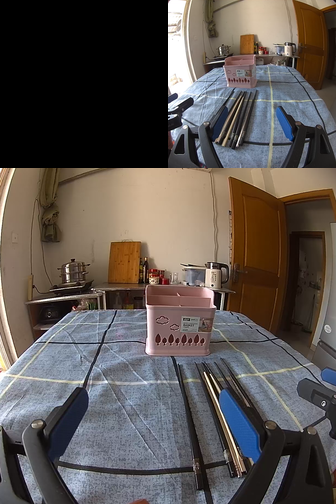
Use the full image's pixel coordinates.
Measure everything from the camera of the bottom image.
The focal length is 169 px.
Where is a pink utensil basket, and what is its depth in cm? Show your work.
Pixel: (178, 328)
Edges: (147, 320), (213, 320)
Span in the image = 213 - 147 = 66 px
Physical span ≈ 13.9 cm
Depth = focal length * physical span / span in the image = 169 * 13.9 / 66 = 35.6 cm
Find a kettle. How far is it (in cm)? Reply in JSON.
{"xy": [215, 275], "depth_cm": 124.3}
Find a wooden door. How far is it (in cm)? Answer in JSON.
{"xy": [256, 249], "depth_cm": 123.0}
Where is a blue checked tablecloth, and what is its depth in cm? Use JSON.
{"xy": [114, 399], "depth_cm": 23.6}
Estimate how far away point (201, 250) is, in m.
1.549
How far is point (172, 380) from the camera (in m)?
0.284
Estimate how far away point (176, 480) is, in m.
0.127
